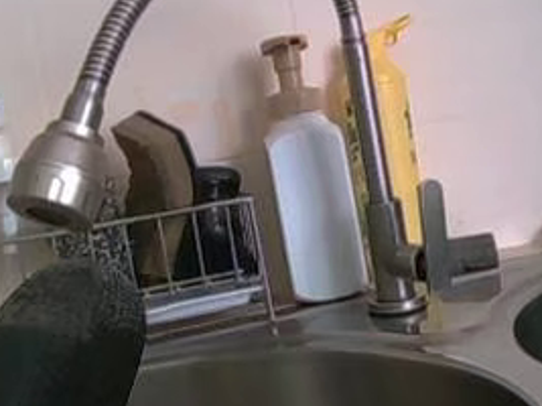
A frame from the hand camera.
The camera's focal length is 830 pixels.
* **farther from viewpoint the spot at (467, 206) vs the spot at (419, 301):** The spot at (467, 206).
* **estimated depth of the spot at (275, 149):** 23.1 inches.
* **true distance the spot at (467, 206) to the spot at (165, 197):** 10.2 inches.
* **depth of the spot at (433, 307):** 21.7 inches.
* **3D dist the spot at (118, 256) to the spot at (275, 149):** 5.2 inches.
* **viewer distance to the spot at (165, 197):** 21.8 inches.
* **est. distance the spot at (193, 396) to the spot at (433, 307):** 6.6 inches.
